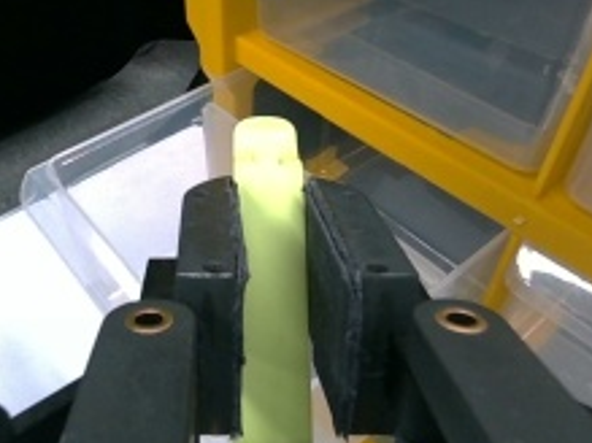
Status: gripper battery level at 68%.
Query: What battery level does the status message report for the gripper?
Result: The status message reports a gripper battery level of 68%.
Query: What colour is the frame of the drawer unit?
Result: The frame of the drawer unit is yellow-orange.
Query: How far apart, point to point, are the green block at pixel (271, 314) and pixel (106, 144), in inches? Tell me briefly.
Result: Approximately 5.2 inches.
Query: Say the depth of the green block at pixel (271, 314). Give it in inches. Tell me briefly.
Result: 3.7 inches or so.
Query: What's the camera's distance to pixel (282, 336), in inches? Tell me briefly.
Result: Roughly 3.7 inches.
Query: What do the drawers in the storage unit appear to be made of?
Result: The drawers appear to be made of clear plastic.
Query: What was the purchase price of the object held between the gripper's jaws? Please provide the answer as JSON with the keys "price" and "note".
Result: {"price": null, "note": "The purchase price cannot be determined from the photo."}
